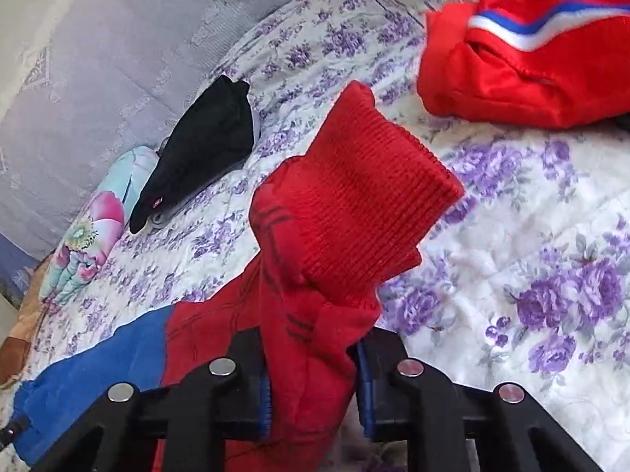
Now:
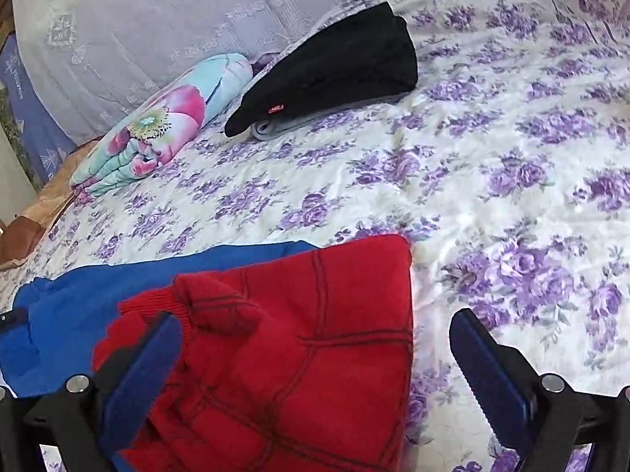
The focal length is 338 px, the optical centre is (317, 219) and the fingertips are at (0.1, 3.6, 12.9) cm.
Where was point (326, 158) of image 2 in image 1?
[183, 239]
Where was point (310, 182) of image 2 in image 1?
[171, 263]
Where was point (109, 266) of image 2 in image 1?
[69, 359]
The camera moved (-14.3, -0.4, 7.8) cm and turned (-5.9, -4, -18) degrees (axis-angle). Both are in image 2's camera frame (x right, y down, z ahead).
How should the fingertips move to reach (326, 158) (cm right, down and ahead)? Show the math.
Same point in image 1: (183, 239)
Lens distortion: too large to triangulate
Depth by eye ≈ 33.2 cm
Right of the camera = (x − centre x) × depth / focal length = (326 − 317) × 33.2 / 338 = 0.9 cm
Down from the camera = (y − centre y) × depth / focal length = (158 − 219) × 33.2 / 338 = -6.0 cm
Offset = (right, down, depth) − fingertips = (0.9, -6.0, 33.2) − (0.1, 3.6, 12.9) = (0.8, -9.6, 20.3) cm
If I closed now, would that point be between the fingertips? no
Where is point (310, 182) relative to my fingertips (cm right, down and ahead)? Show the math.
Same point in image 1: (171, 263)
Lens distortion: too large to triangulate
Depth by eye ≈ 30.6 cm
Right of the camera = (x − centre x) × depth / focal length = (310 − 317) × 30.6 / 338 = -0.6 cm
Down from the camera = (y − centre y) × depth / focal length = (182 − 219) × 30.6 / 338 = -3.3 cm
Offset = (right, down, depth) − fingertips = (-0.6, -3.3, 30.6) − (0.1, 3.6, 12.9) = (-0.7, -6.9, 17.7) cm
If I closed now, would that point be between the fingertips? no
